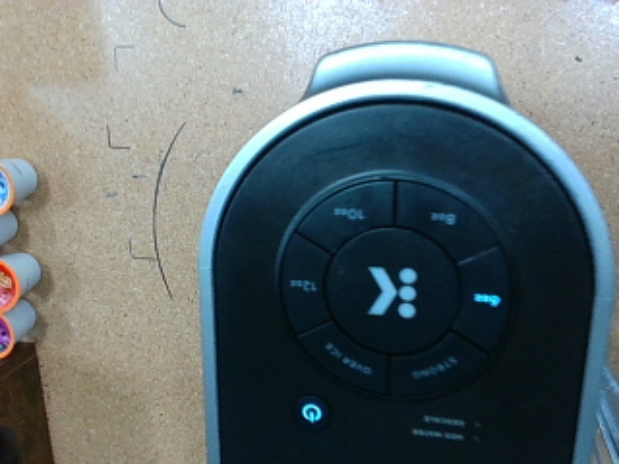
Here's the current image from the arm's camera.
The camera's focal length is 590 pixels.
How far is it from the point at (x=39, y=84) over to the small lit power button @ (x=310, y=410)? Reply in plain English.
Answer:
About 17.3 in apart.
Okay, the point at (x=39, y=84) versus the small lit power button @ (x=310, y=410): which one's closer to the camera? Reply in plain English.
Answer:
The small lit power button @ (x=310, y=410), I think.
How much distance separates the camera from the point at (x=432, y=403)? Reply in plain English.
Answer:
It's about 7.0 in away.
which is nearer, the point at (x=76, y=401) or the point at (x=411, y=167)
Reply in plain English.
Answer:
The point at (x=411, y=167) is closer.
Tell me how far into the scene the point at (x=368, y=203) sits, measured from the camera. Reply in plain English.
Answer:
Depth: 6.5 in.
